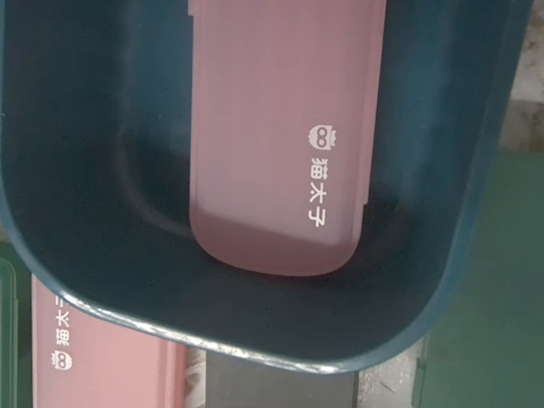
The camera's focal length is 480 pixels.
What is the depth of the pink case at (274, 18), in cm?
18.6
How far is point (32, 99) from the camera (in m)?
0.170
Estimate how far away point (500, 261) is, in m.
0.189
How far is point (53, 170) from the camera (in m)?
0.183
